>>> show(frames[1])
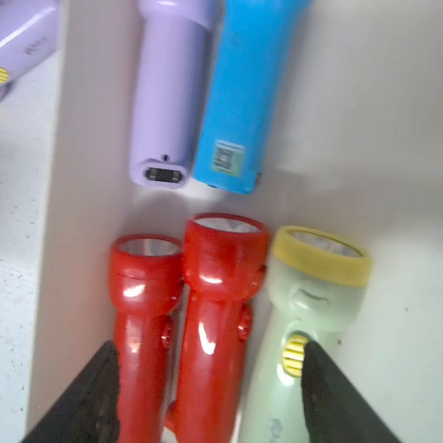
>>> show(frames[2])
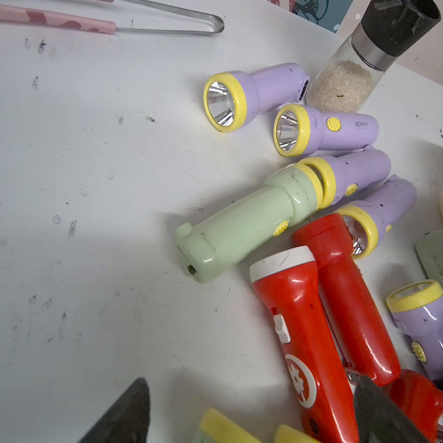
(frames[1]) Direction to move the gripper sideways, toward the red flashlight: left.
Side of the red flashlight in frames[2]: right.
